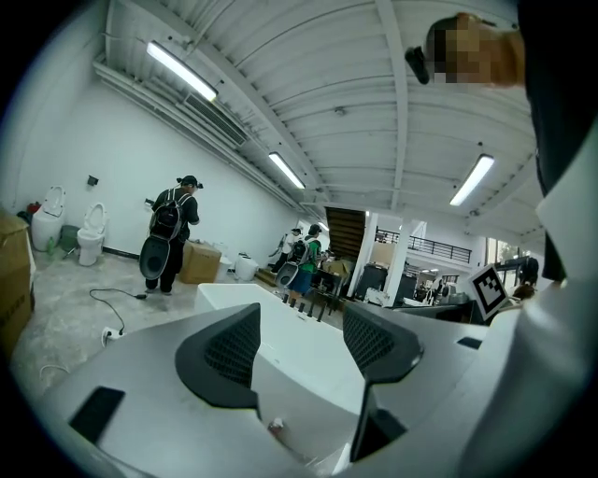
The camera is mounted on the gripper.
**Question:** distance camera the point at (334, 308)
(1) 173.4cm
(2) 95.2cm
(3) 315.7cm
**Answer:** (3)

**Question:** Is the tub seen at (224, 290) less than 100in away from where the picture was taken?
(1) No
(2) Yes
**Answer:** (2)

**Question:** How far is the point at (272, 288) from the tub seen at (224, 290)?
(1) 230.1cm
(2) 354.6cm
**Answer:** (1)

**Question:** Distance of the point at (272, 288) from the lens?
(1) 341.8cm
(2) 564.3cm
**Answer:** (1)

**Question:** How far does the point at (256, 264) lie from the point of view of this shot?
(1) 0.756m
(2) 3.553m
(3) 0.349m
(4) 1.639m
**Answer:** (2)

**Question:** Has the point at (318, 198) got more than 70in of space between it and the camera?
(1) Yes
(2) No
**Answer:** (1)

